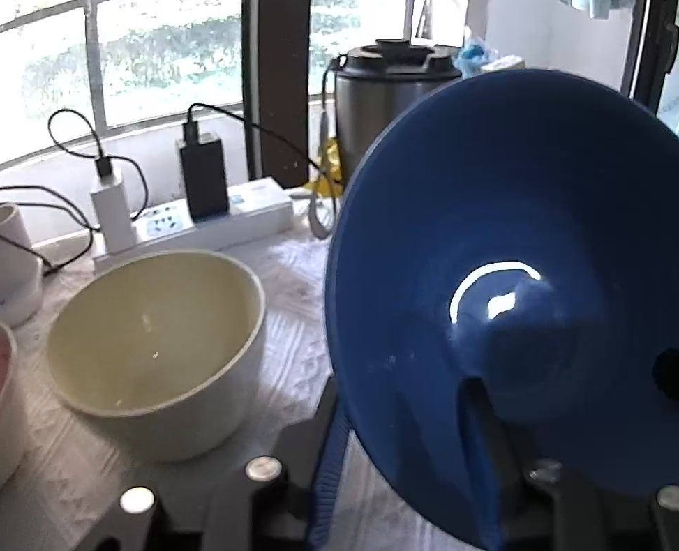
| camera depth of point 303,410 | 23 centimeters. |
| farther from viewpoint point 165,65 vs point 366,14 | Point 366,14. |
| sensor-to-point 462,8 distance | 178 centimeters. |
